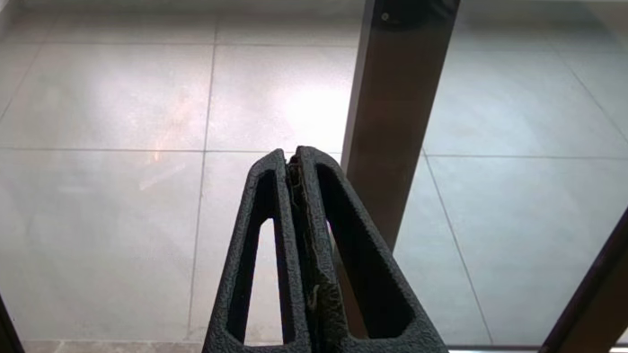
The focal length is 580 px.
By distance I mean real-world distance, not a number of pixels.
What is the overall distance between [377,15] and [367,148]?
171 mm

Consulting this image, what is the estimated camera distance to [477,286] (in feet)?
2.798

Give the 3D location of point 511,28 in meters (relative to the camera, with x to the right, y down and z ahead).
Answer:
(0.184, -0.140, 0.571)

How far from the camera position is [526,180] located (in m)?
0.709

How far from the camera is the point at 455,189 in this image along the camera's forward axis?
722 millimetres

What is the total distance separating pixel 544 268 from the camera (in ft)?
2.745

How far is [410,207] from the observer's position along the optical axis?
750mm

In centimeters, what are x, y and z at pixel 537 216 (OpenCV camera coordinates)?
(27.7, 5.0, 75.8)

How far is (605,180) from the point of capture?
720 mm

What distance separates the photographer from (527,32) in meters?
0.571

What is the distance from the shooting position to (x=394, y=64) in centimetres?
61.5

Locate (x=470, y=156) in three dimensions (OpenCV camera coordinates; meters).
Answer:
(0.176, -0.022, 0.687)

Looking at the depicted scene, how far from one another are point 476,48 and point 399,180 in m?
0.195

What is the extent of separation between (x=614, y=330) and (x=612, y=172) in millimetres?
326

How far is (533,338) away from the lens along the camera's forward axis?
0.960m
